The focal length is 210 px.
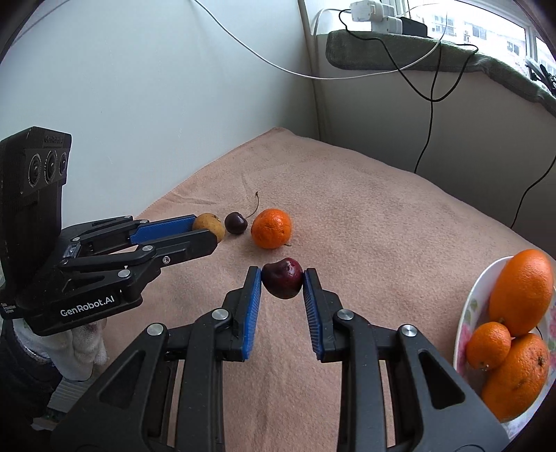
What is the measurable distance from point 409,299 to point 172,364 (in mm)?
174

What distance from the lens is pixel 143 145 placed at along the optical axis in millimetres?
243

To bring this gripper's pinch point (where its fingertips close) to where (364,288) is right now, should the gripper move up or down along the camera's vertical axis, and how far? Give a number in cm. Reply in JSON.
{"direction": "down", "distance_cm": 2.2}

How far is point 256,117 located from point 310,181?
0.187 meters

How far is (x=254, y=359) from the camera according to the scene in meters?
0.139

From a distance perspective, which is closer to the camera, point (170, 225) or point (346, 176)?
point (170, 225)

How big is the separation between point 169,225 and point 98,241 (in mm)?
62

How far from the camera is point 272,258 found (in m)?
0.206

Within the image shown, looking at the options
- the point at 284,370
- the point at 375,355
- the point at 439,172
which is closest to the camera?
the point at 375,355

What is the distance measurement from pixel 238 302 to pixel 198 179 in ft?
0.908

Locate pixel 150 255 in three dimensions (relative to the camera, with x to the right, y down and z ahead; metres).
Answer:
(-0.072, 0.020, 0.103)

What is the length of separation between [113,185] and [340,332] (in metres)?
0.317

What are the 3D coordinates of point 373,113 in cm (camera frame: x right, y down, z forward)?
(18.5, -21.0, 35.8)

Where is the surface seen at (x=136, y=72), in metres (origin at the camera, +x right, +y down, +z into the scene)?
(-0.187, -0.193, 0.182)

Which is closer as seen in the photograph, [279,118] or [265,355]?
[265,355]

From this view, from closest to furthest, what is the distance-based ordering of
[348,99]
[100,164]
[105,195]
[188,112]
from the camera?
[100,164]
[105,195]
[188,112]
[348,99]

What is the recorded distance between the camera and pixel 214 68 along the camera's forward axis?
0.848 ft

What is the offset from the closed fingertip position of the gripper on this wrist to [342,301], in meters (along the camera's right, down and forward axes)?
(0.050, 0.031, 0.033)

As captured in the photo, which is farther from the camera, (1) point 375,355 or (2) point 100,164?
(2) point 100,164

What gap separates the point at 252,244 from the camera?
22.3 cm

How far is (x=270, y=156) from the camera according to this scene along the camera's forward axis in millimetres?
334

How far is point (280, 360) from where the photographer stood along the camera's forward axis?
5.37 inches

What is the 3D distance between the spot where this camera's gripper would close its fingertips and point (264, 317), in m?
0.058

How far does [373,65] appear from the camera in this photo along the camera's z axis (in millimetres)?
286

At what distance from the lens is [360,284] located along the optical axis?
0.554 feet

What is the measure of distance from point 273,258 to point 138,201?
0.228 meters

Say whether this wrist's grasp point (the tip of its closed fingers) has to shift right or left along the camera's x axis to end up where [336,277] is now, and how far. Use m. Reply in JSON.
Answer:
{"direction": "right", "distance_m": 0.049}
